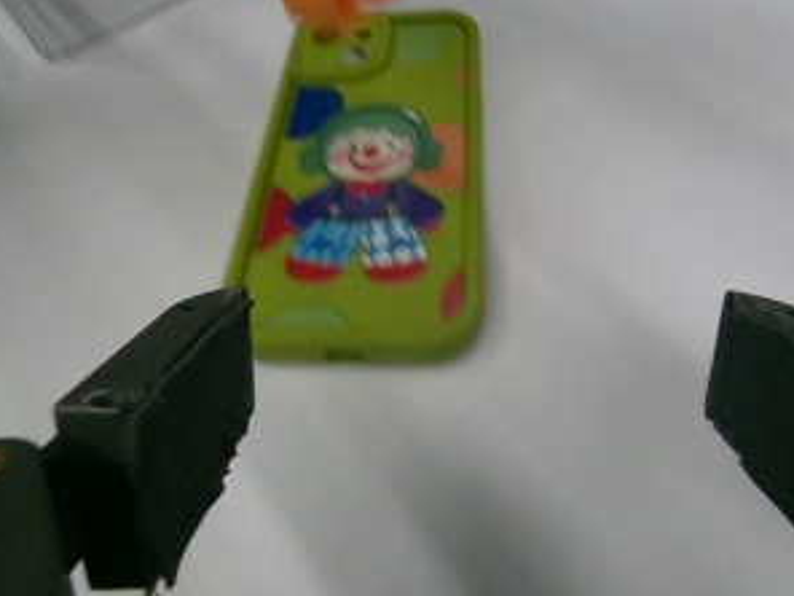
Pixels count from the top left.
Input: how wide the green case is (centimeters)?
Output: The true width of the green case is 7.4 cm.
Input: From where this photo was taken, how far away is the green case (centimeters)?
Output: The range from the camera to the green case is 17.3 cm.
